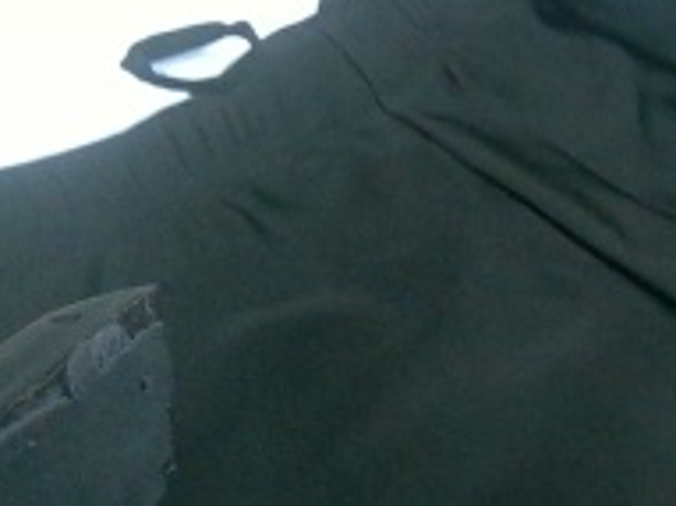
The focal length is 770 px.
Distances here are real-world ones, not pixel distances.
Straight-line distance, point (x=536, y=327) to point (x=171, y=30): 16 centimeters.
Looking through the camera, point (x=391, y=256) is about 20 centimeters away.
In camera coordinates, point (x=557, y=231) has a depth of 21 centimeters.
